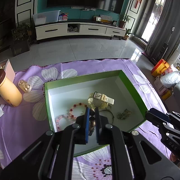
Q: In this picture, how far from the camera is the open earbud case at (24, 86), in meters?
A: 0.260 m.
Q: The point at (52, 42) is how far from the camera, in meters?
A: 1.324 m.
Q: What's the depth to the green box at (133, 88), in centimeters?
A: 26.8 cm.
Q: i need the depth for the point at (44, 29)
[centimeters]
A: 105.0 cm.
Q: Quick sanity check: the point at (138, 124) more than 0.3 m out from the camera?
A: No.
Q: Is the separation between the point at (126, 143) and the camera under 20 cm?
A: Yes.
